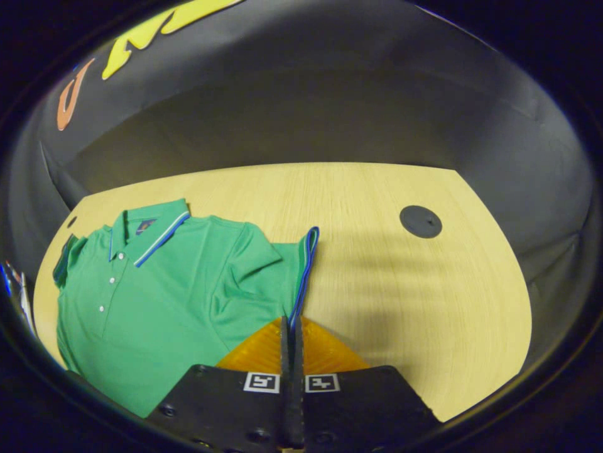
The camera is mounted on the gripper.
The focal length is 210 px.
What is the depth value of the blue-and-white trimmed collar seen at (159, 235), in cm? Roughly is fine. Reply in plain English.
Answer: The blue-and-white trimmed collar seen at (159, 235) sits 22 centimetres from the camera.
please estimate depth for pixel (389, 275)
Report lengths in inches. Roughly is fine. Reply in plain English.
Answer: Seen from the camera, pixel (389, 275) lies at a depth of 6 inches.
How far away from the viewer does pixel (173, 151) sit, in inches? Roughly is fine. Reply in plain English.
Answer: The depth of pixel (173, 151) is 11 inches.
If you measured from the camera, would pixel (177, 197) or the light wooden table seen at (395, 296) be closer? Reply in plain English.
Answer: Of pixel (177, 197) and the light wooden table seen at (395, 296), the lower depth value goes to the light wooden table seen at (395, 296).
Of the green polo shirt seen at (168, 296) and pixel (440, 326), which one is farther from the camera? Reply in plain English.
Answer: Of pixel (440, 326) and the green polo shirt seen at (168, 296), the more remote from the camera is the green polo shirt seen at (168, 296).
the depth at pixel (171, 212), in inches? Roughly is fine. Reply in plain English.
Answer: From where the picture was taken, pixel (171, 212) is about 10 inches away.
